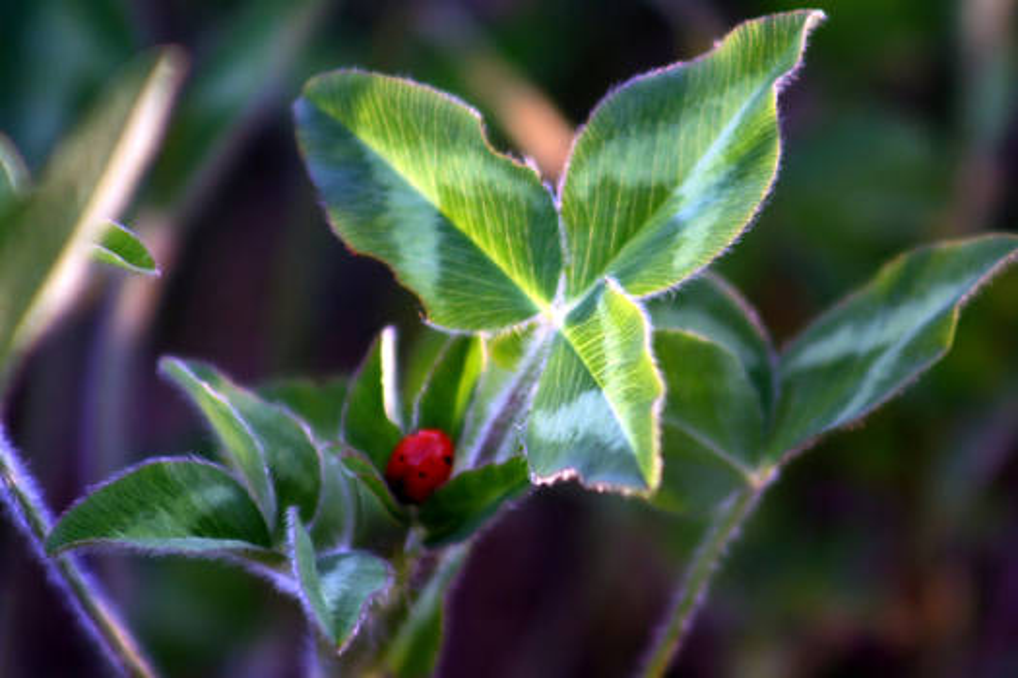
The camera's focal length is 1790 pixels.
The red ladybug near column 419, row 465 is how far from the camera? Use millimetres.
137mm
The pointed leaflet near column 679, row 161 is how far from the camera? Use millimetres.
141mm
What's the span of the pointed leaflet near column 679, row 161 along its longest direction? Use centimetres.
2.9cm
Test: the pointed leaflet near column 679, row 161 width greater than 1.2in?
no
